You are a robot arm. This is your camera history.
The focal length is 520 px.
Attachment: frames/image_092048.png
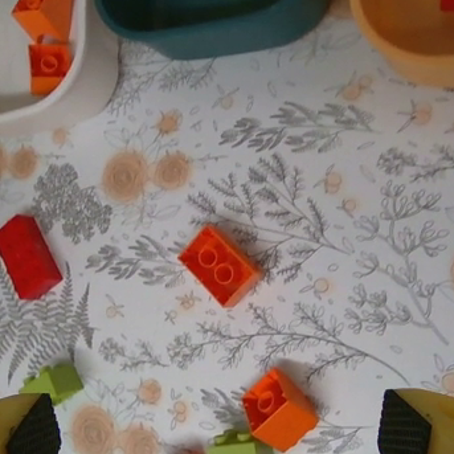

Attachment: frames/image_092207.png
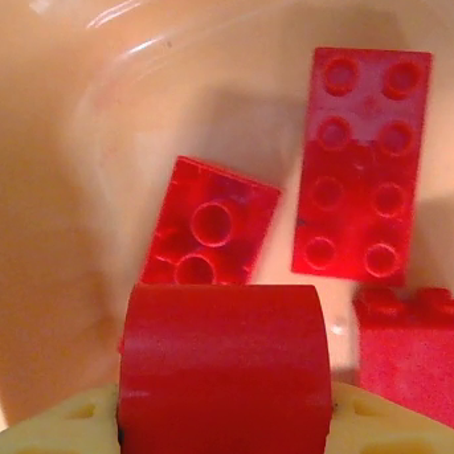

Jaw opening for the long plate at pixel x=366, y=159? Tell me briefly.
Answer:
1.2 inches
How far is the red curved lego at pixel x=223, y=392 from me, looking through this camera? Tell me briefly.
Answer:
The camera is 2.5 inches from the red curved lego at pixel x=223, y=392.
